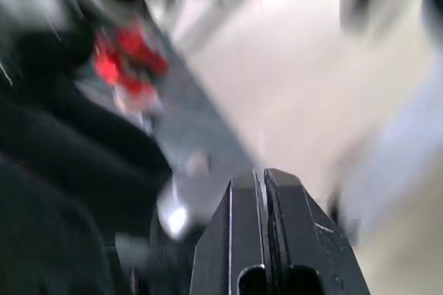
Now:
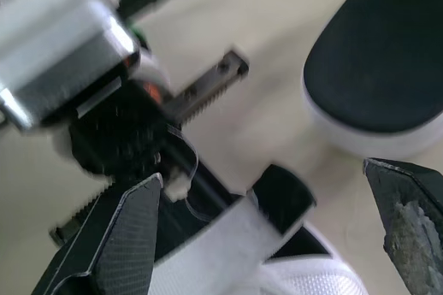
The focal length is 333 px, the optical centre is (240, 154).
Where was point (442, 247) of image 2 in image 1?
on the gripper
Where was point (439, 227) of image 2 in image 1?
on the gripper
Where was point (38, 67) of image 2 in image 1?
out of view
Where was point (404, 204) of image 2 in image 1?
on the gripper
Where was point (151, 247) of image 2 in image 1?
on the gripper
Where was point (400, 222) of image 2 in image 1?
on the gripper
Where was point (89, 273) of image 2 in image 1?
on the gripper
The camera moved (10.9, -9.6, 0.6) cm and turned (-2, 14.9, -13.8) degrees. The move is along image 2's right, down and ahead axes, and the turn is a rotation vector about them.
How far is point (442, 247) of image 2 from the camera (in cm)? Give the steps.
In image 1: it moves with the camera, so can't triangulate
Depth by eye: about 6.6 cm
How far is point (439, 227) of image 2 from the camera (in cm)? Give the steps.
In image 1: it moves with the camera, so can't triangulate
Depth by eye: about 6.7 cm
